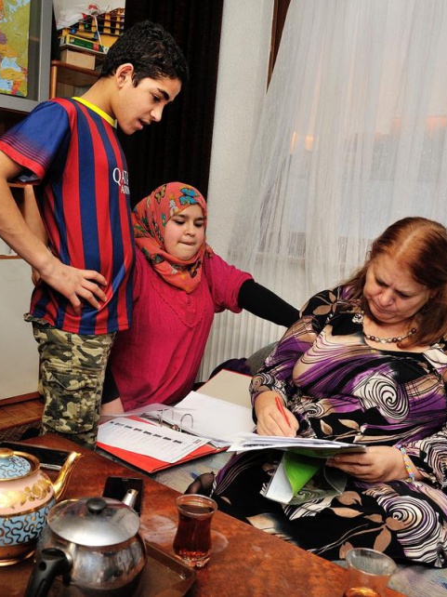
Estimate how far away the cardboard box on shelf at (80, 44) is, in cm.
311.5
